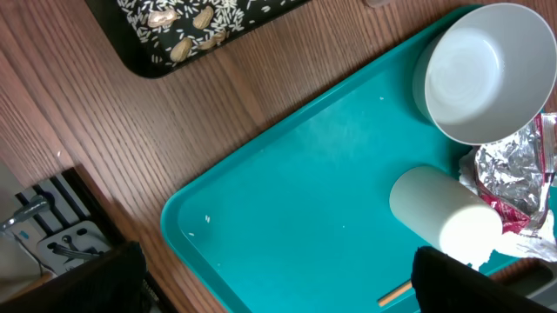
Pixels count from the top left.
Q: Compared with the right side of the image, does the left side show more or less of the bowl at (486,69)?
[1] more
[2] less
A: [2] less
Q: Could the gripper sweep through the whole left half of the photo and hit the bowl at (486,69)?
[1] no
[2] yes
A: [1] no
